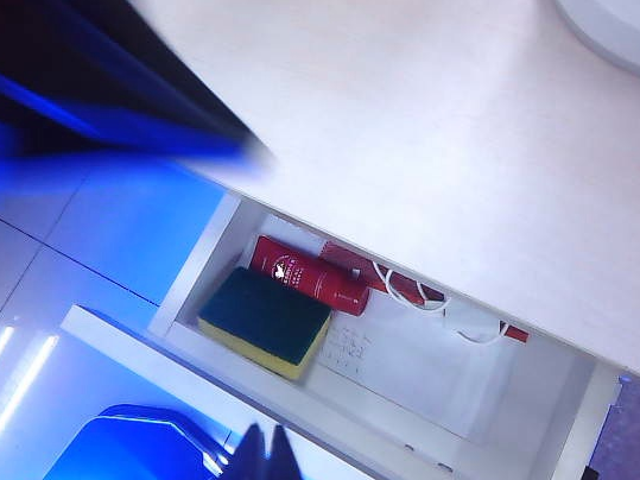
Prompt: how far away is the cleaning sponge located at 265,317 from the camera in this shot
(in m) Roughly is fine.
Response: 0.48 meters.

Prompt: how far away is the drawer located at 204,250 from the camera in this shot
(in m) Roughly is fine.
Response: 0.49 meters.

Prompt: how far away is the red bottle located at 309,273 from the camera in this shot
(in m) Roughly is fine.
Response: 0.51 meters.

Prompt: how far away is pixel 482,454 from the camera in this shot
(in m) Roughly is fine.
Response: 0.47 meters.

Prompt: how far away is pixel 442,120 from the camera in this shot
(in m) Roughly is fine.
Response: 0.39 meters.

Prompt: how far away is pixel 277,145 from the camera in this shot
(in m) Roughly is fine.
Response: 0.40 meters.

